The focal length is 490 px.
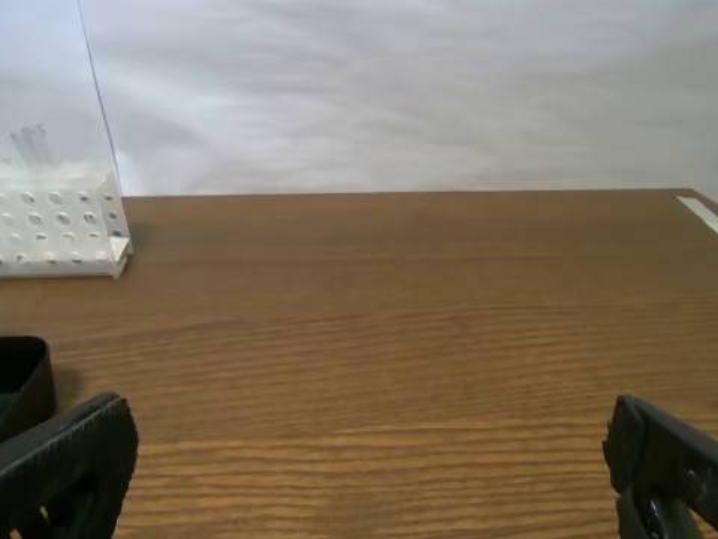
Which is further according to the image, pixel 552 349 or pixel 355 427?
pixel 552 349

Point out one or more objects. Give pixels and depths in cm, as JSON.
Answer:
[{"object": "rack", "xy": [14, 225], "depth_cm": 42.5}]

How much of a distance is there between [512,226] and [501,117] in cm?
14.3

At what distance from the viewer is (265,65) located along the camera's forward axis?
0.547 meters

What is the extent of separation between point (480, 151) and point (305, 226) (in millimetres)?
249

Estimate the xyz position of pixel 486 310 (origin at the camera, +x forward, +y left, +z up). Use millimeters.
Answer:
(422, -111, -36)

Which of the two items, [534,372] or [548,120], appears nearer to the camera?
[534,372]

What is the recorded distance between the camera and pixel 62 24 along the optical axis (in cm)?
50.9

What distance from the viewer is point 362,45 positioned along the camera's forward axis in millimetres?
544

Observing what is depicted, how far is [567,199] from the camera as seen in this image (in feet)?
2.103

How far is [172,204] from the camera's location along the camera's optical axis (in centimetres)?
59.0

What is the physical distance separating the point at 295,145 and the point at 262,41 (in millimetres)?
120

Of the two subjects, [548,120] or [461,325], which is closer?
[461,325]

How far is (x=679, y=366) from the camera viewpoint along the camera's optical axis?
0.368 metres

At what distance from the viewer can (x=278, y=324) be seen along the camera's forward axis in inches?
15.76

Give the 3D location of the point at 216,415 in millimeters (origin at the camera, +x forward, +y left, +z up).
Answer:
(317, 92, -94)

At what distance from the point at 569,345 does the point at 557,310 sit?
47 millimetres

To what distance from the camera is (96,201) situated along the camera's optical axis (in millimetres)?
422
